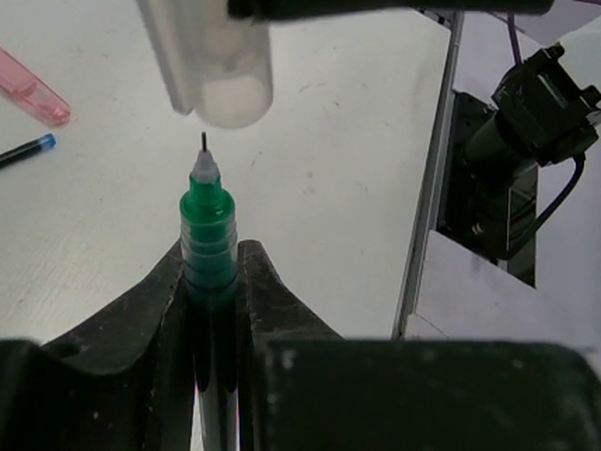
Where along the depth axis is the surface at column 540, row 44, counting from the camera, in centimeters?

76.3 centimeters.

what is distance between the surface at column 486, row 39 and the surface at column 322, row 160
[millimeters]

353 millimeters.

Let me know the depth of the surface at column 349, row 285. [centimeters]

45.2 centimeters.

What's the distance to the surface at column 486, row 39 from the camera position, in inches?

28.2 inches.

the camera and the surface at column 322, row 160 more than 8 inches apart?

Yes.

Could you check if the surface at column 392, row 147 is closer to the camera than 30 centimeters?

No.

